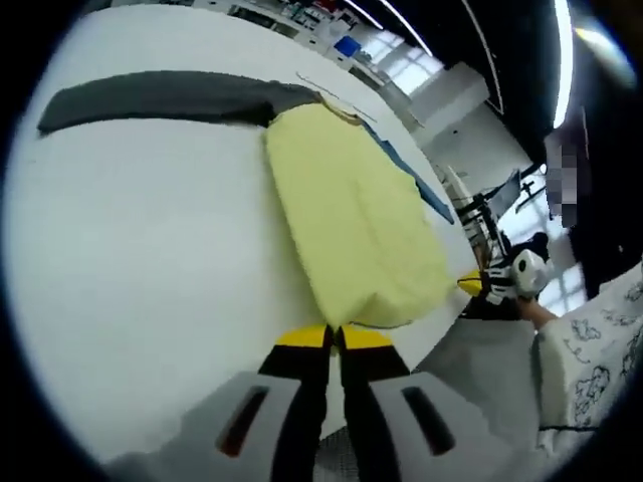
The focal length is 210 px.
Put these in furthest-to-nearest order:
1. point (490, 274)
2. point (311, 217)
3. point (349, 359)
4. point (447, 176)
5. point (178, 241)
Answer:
point (447, 176) → point (490, 274) → point (311, 217) → point (178, 241) → point (349, 359)

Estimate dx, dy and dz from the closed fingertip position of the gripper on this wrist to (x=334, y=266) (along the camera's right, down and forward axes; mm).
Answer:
(5, -23, 61)

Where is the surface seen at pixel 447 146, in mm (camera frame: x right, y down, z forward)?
(2874, -2200, 4337)

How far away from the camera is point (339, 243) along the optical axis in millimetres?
204

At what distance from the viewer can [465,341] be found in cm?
27.8

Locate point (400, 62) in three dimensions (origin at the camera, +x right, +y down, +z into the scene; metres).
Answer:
(1.923, -4.798, 4.202)

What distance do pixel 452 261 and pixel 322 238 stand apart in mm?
413

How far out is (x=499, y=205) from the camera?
80.8 centimetres

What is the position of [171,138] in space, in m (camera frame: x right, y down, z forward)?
(-0.138, -0.084, 0.130)

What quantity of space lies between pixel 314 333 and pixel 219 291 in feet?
0.214

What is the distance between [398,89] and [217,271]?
3.007 metres

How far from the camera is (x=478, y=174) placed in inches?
153.73

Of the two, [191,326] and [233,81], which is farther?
[233,81]

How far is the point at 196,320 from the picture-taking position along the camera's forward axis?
97 mm

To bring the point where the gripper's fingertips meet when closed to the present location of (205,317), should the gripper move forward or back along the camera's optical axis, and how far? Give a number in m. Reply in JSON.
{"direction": "back", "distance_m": 0.022}

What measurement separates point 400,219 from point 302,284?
22.4 centimetres

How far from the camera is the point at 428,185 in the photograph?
625mm

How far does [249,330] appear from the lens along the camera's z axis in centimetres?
11.7

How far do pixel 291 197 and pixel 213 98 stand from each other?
15.9 centimetres

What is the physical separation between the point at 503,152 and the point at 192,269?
18.377 ft

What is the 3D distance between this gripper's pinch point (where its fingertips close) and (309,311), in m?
0.032

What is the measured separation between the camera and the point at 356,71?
258.8 cm

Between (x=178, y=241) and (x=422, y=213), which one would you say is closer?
(x=178, y=241)

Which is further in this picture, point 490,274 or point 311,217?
point 490,274

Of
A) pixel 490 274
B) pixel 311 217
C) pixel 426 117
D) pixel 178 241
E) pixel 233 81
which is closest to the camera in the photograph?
pixel 178 241

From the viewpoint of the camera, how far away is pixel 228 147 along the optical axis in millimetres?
170

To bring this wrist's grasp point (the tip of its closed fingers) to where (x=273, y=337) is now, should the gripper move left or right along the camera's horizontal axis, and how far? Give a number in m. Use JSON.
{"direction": "left", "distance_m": 0.036}
